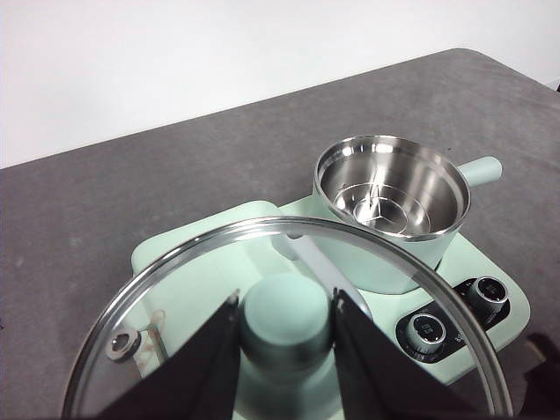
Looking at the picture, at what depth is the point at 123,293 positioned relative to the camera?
0.17 meters

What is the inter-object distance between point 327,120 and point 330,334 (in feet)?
2.16

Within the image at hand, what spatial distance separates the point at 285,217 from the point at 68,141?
0.56 m

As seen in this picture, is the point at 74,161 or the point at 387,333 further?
the point at 74,161

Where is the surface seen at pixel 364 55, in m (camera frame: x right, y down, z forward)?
(0.177, -0.327, 0.845)

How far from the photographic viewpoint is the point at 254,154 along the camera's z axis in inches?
25.83

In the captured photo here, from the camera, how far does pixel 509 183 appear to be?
63.2 cm

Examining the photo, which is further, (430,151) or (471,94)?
(471,94)

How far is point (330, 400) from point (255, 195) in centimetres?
47.6

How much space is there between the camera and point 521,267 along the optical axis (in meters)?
0.52

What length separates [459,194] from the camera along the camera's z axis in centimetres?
40.9

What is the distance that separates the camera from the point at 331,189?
17.40 inches

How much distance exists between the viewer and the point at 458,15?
0.92m

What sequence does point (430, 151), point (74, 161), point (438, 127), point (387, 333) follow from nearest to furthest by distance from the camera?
1. point (387, 333)
2. point (430, 151)
3. point (74, 161)
4. point (438, 127)

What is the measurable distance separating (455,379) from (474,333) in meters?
0.24

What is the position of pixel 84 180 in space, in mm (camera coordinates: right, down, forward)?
(-286, -44, 595)

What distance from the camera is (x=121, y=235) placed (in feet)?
1.72

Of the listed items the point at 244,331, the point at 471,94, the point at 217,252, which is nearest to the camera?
the point at 244,331

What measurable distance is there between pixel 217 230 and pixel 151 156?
0.49 meters

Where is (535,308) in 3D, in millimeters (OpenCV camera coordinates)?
(303, 117, 471)

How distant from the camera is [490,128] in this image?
2.432 feet

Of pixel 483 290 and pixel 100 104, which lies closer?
pixel 483 290

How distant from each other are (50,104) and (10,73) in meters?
0.06
